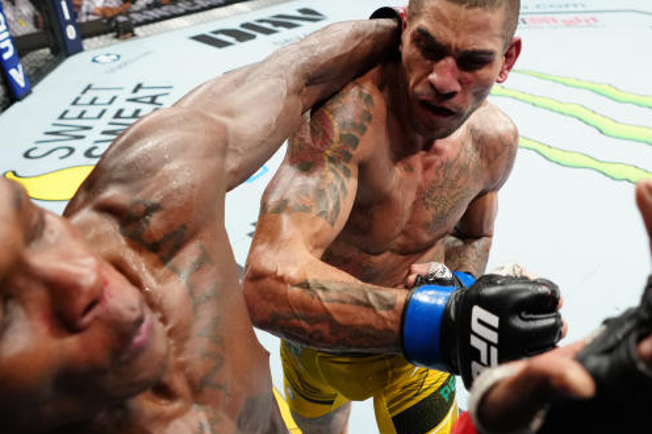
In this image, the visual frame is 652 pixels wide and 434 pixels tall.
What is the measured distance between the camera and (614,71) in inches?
240

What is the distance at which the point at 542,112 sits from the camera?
535 cm

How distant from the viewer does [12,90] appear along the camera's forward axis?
6.02m

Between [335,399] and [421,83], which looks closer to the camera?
[421,83]

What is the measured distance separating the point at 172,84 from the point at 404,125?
4769 mm

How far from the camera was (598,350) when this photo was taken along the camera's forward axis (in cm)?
71

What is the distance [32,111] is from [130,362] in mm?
5589

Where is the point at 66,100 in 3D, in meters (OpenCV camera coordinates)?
(-2.28, -1.02, 6.06)

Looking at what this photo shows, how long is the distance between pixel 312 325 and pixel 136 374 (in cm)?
56

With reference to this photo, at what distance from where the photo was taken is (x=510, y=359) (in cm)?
116

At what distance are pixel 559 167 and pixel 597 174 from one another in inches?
8.6

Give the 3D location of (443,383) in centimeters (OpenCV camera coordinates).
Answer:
(31, 45, 190)

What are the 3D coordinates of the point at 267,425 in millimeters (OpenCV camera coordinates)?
(-110, 394, 1291)

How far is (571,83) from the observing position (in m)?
5.85

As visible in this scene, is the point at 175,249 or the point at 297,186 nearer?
the point at 175,249

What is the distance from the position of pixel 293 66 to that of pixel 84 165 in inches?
135

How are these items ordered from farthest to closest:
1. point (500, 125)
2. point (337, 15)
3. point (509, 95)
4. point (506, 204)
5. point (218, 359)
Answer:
1. point (337, 15)
2. point (509, 95)
3. point (506, 204)
4. point (500, 125)
5. point (218, 359)

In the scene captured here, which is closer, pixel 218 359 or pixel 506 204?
pixel 218 359

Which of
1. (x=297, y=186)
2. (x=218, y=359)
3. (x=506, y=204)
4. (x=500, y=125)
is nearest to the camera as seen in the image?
(x=218, y=359)

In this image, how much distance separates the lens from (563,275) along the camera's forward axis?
3.59 metres

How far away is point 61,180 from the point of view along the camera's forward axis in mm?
4562

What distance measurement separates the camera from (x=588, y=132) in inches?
199

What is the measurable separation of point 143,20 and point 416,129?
23.9 feet
